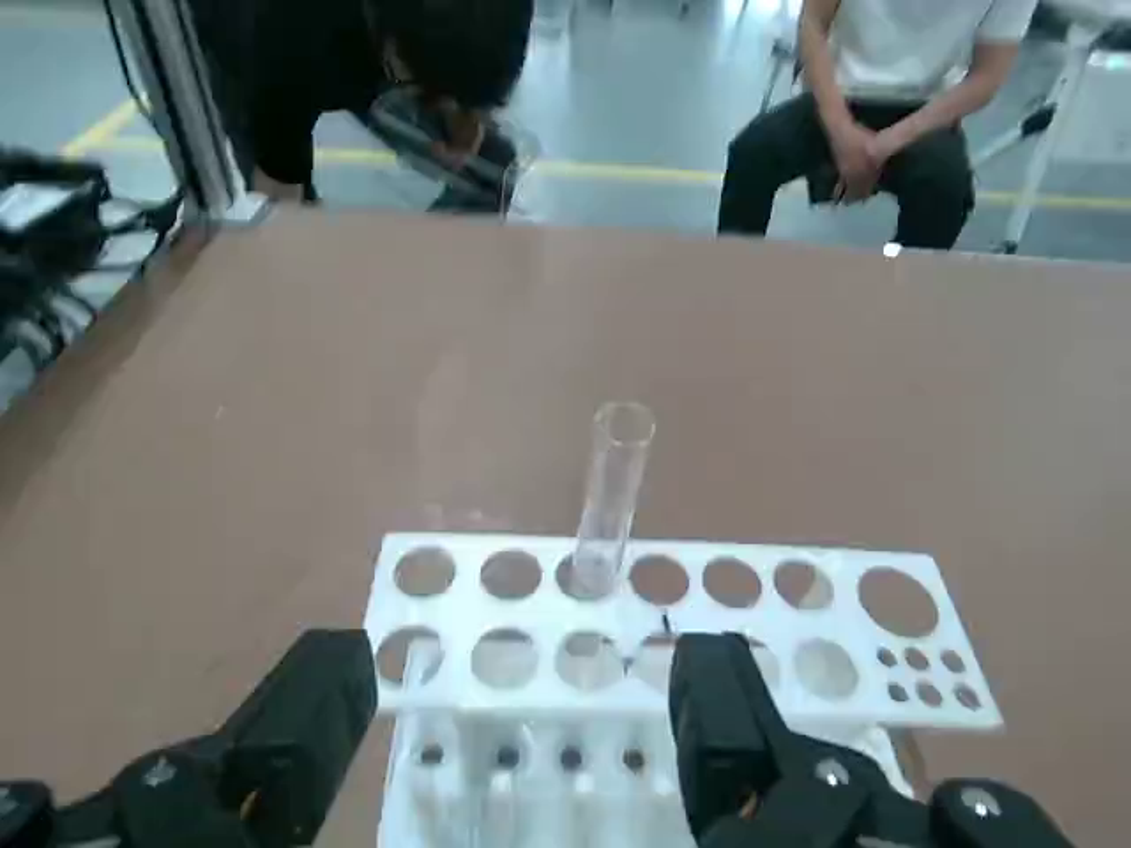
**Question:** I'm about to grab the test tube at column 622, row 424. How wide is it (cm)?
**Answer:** 1.5 cm

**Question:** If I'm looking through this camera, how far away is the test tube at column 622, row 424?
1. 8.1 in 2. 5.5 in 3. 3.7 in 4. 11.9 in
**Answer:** 1. 8.1 in

